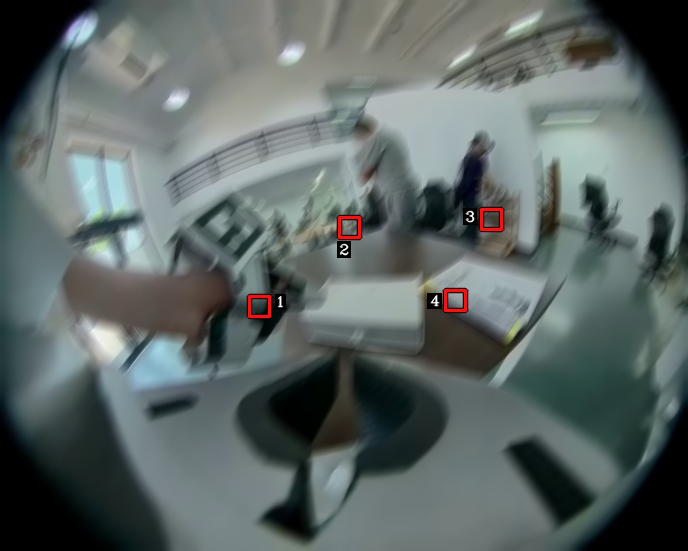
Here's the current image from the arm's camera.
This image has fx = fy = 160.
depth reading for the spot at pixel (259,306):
134 millimeters
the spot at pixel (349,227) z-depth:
4231 millimeters
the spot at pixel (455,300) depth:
337 millimeters
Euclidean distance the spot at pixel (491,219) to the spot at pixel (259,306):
2876 millimeters
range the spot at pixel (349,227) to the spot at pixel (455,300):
4101 millimeters
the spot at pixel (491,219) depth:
1800 millimeters
